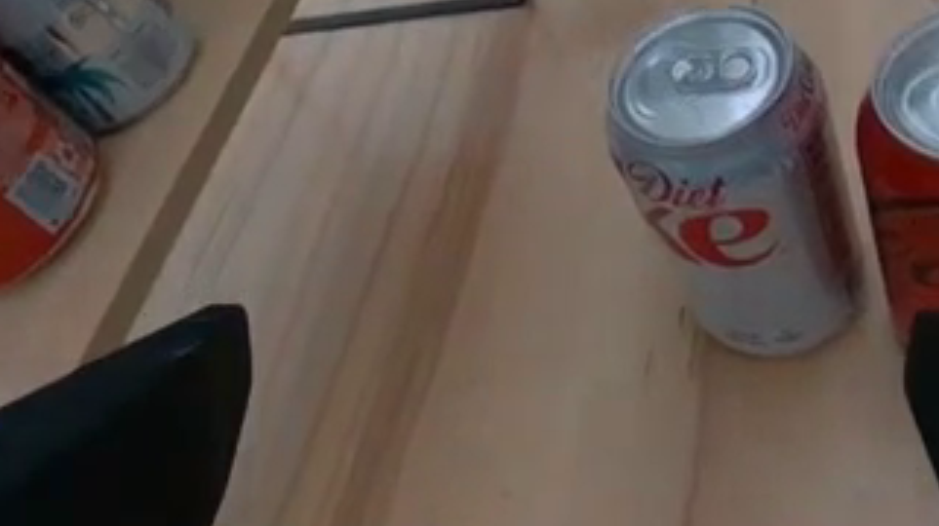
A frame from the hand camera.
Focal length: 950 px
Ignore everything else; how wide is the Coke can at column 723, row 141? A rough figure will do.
About 6 centimeters, judging by the image.
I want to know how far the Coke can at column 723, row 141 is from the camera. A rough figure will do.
Estimated at 26 centimeters.
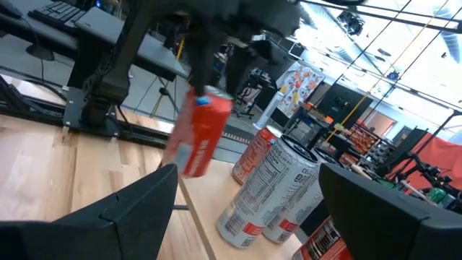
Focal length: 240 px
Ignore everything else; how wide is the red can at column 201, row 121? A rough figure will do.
About 6 centimeters, judging by the image.
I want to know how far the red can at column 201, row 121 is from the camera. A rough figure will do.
Estimated at 30 centimeters.
